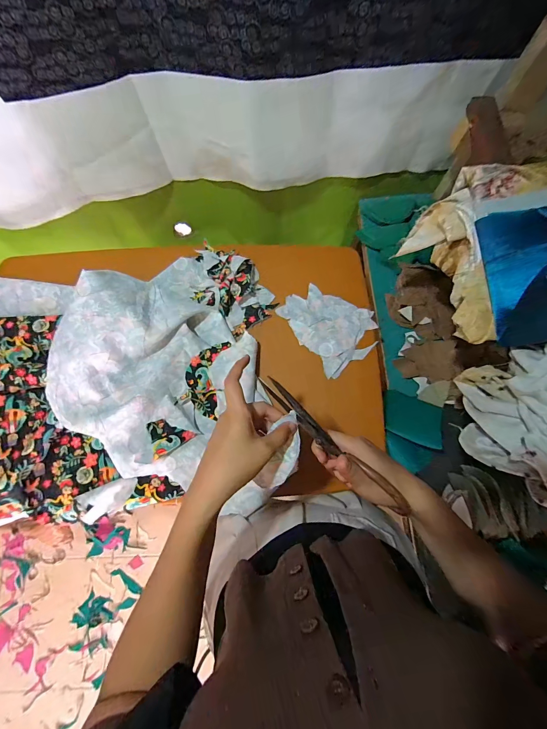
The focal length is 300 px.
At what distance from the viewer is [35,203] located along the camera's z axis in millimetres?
679

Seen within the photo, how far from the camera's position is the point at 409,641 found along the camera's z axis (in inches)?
7.76

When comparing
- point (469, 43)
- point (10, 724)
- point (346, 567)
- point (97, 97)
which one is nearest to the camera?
point (346, 567)

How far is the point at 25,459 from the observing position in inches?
18.22

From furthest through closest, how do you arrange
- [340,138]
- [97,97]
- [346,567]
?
[340,138]
[97,97]
[346,567]

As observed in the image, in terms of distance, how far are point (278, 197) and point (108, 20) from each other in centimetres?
44.2

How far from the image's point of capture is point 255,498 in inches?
19.26

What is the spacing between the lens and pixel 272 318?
0.57m

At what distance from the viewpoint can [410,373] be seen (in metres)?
0.65

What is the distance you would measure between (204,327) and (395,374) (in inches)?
16.53

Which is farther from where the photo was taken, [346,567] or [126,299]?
[126,299]

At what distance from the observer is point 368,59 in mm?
515

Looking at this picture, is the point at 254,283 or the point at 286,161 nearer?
the point at 254,283

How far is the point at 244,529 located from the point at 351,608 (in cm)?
27.7

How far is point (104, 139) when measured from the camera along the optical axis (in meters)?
0.61

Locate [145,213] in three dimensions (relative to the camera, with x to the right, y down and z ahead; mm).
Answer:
(-354, -417, 824)

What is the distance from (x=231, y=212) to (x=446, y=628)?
1.01 metres

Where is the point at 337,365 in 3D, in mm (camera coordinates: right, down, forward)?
(119, 2, 553)

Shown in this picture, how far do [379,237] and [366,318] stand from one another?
26.0cm

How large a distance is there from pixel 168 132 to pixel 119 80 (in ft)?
0.36

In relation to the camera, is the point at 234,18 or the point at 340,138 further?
the point at 340,138

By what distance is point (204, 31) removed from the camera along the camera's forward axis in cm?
46.4

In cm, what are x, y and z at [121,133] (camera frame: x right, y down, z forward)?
(-31.0, -47.1, 60.7)
